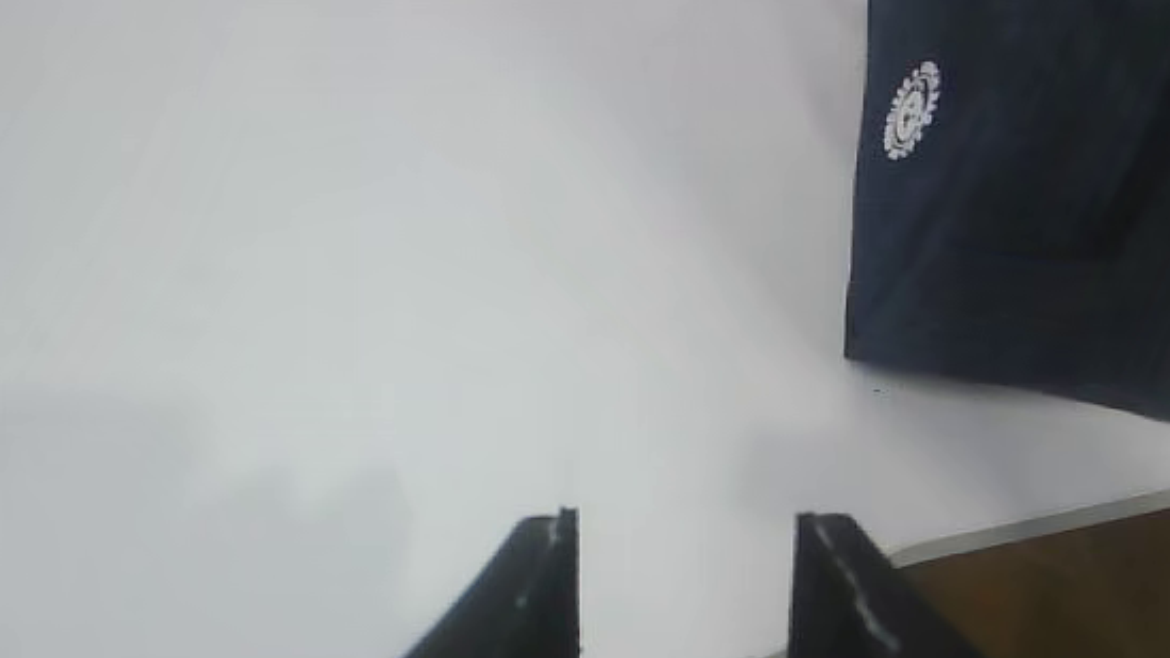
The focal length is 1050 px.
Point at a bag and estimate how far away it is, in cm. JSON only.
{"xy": [1105, 120], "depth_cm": 27.1}
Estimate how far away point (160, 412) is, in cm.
38.9
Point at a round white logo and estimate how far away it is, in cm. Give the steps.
Position in the image: (919, 92)
Edges: (895, 157), (930, 61)
Size in pixels = √((930 - 895)² + (157 - 61)²) = 102 px
True size ≈ 3.5 cm
Depth = focal length · true size / size in pixels = 1050 · 3.5 / 102 = 36.0 cm
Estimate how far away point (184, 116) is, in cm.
47.9
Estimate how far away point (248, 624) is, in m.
0.342
